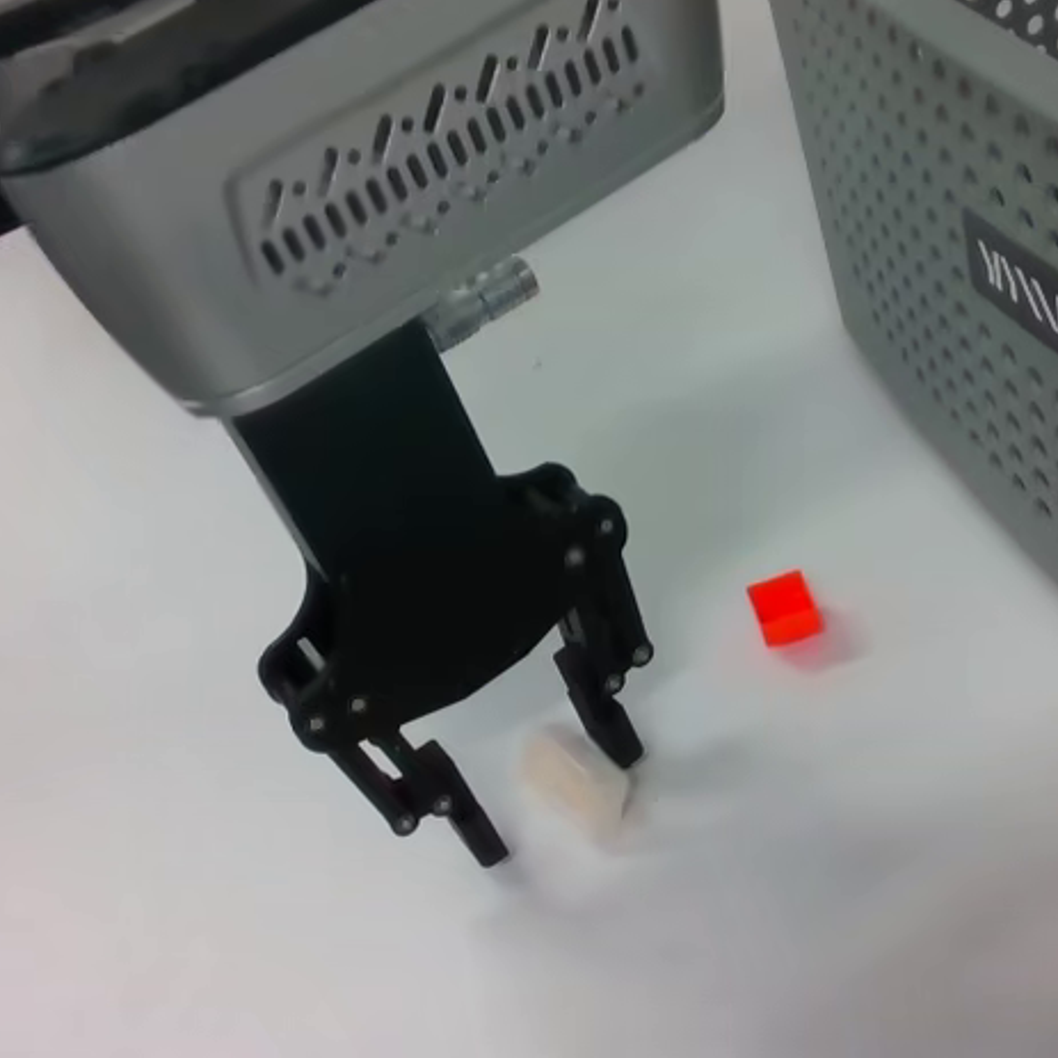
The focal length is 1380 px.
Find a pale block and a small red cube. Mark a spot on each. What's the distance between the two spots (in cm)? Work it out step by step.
Pale block: at (576, 780), depth: about 36.6 cm
Small red cube: at (784, 608), depth: about 37.1 cm
Difference in the image plane: about 7.2 cm
Depth difference = 37.1 - 36.6 = 0.5 cm
Straight-line distance = sqrt(difference in the image plane^2 + depth difference^2) = sqrt(7.2^2 + 0.5^2) = 7.2 cm
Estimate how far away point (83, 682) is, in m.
0.461
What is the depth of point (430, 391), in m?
0.245
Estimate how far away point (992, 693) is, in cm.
34.8
